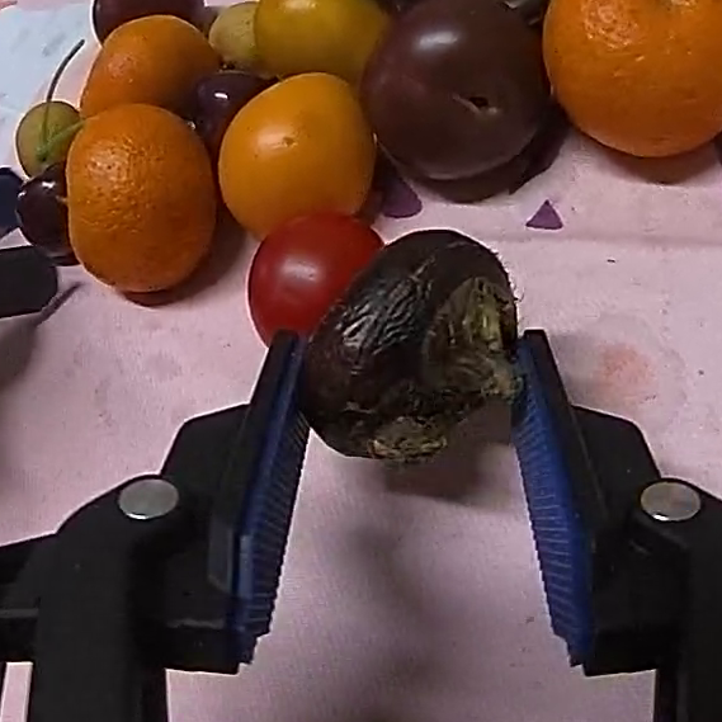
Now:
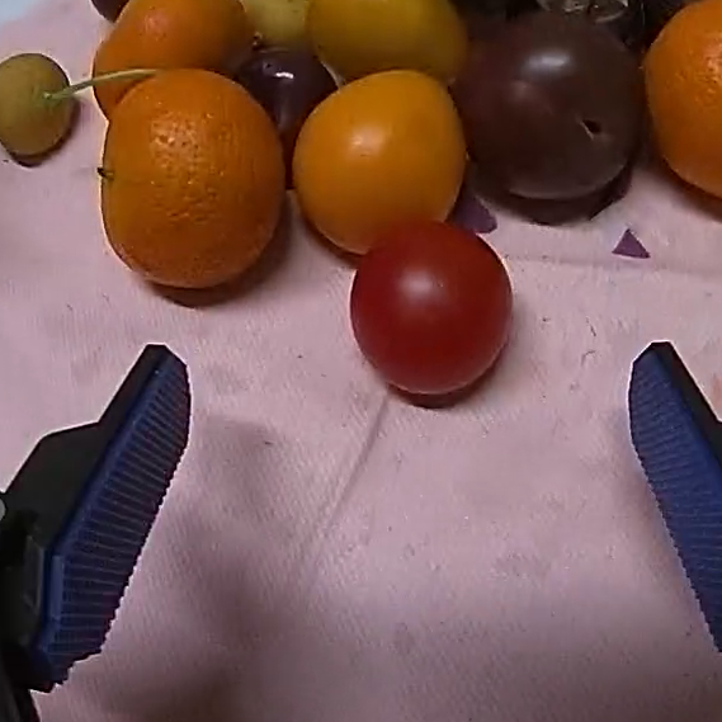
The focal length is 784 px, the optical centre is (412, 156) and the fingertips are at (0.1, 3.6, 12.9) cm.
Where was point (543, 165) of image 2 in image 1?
[438, 146]
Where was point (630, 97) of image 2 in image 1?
[530, 64]
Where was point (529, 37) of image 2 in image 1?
[417, 22]
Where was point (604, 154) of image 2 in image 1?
[499, 126]
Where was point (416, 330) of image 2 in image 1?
[288, 313]
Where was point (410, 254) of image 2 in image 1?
[288, 245]
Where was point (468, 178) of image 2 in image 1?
[387, 165]
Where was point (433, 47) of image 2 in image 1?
[351, 46]
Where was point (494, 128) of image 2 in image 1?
[383, 116]
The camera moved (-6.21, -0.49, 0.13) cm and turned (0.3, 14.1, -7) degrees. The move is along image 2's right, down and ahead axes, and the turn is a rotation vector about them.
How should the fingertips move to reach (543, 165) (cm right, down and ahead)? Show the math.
Match in image 1: (438, 146)
Lens distortion: small
Without the rotation = (438, 146) rotated by (-0.3, -14.1, 7) degrees = (244, 141)
Shift in x = 244 - 543 = -299 px
Pixels from centre = 244 - 412 = -168 px
Depth = (focal length * move right - pixels from centre * move ahead) / shift = (784 * (-6.21) - (-168) * 0.13) / (-299) = (-4868.64 - (-21.84)) / (-299) = -4846.8 / (-299) = 16.2 cm
Right of the camera = (x - centre x) * depth / focal length = (543 - 412) * 16.2 / 784 = 2.7 cm
Down from the camera = (y - centre y) * depth / focal length = (165 - 156) * 16.2 / 784 = 0.2 cm
From the fingertips = (right, down, depth) - fingertips = (2.7, 0.2, 16.2) - (0.1, 3.6, 12.9) = (2.6, -3.4, 3.3) cm
Would the fingertips close on that exact spot? no
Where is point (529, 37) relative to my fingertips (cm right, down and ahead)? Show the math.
Match in image 1: (417, 22)
Lens distortion: small
Without the rotation = (417, 22) rotated by (-0.3, -14.1, 7) degrees = (238, 12)
Shift in x = 238 - 529 = -291 px
Pixels from centre = 238 - 412 = -174 px
Depth = (focal length * move right - pixels from centre * move ahead) / shift = (784 * (-6.21) - (-174) * 0.13) / (-291) = (-4868.64 - (-22.62)) / (-291) = -4846.02 / (-291) = 16.7 cm
Right of the camera = (x - centre x) * depth / focal length = (529 - 412) * 16.7 / 784 = 2.5 cm
Down from the camera = (y - centre y) * depth / focal length = (37 - 156) * 16.7 / 784 = -2.5 cm
From the fingertips = (right, down, depth) - fingertips = (2.5, -2.5, 16.7) - (0.1, 3.6, 12.9) = (2.4, -6.1, 3.8) cm
Would the fingertips close on that exact spot? no
